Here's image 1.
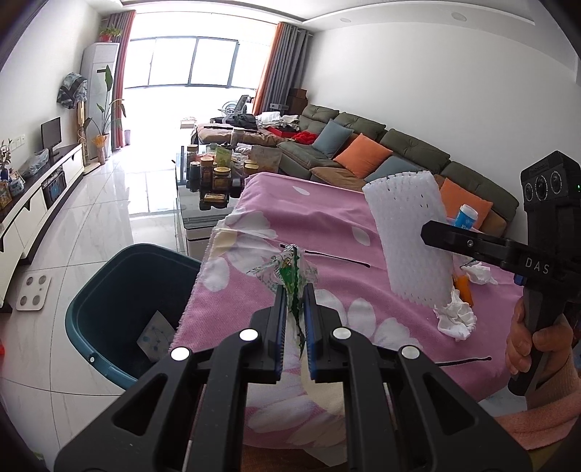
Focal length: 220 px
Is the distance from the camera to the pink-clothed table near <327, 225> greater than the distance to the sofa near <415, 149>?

No

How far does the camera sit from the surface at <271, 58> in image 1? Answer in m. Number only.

2.83

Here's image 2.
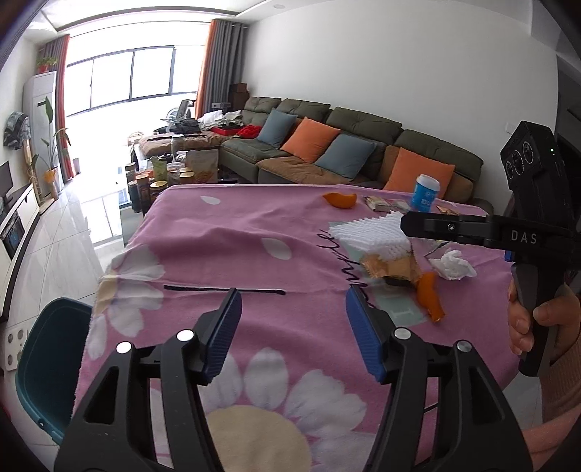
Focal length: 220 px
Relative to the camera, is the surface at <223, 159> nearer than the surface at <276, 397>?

No

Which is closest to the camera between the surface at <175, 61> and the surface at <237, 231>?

surface at <237, 231>

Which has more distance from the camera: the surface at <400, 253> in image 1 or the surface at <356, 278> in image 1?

surface at <356, 278> in image 1

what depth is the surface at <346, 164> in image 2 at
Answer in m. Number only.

1.58

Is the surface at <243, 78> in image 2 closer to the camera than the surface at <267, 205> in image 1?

No

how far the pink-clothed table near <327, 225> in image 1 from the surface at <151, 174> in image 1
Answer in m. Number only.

2.42

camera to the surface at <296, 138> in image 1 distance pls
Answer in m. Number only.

2.56

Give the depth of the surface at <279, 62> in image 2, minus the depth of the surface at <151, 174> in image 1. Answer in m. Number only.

0.37

